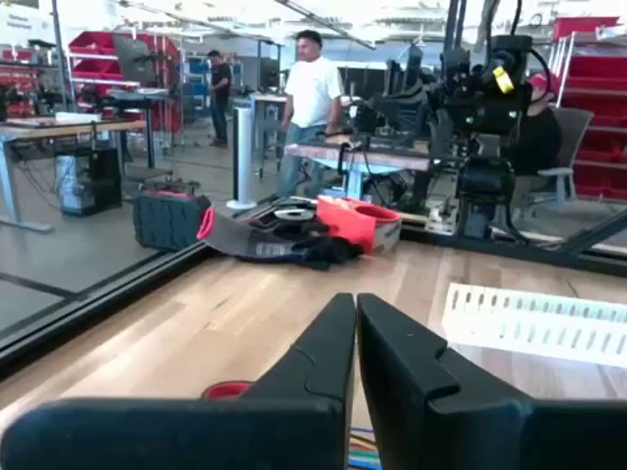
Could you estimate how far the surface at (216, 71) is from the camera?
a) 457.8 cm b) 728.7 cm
a
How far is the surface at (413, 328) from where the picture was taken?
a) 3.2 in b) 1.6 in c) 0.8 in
a
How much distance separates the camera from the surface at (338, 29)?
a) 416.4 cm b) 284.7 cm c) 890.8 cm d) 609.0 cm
a
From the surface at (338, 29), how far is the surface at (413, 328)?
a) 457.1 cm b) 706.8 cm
a
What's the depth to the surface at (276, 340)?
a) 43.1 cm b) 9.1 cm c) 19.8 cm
a
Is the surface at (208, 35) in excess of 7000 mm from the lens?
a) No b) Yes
a
